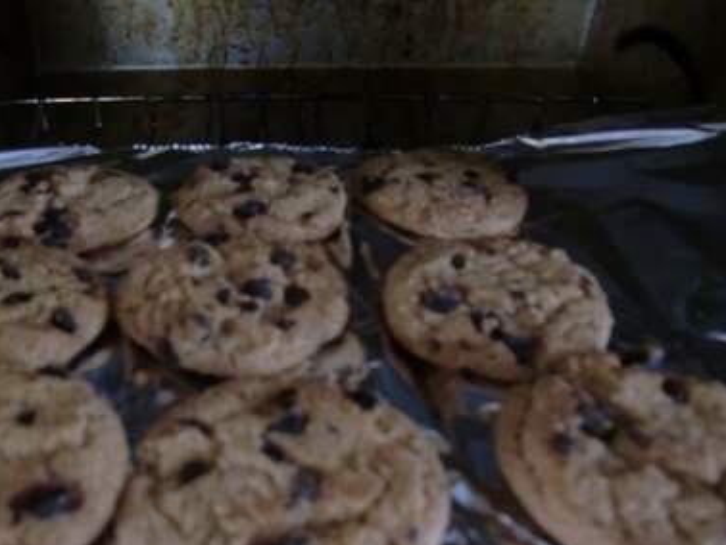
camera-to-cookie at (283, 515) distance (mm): 252
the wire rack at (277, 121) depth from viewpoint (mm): 477
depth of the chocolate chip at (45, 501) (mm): 252
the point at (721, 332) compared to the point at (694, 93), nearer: point at (721, 332)
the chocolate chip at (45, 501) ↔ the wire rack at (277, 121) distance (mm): 266
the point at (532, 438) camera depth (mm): 275
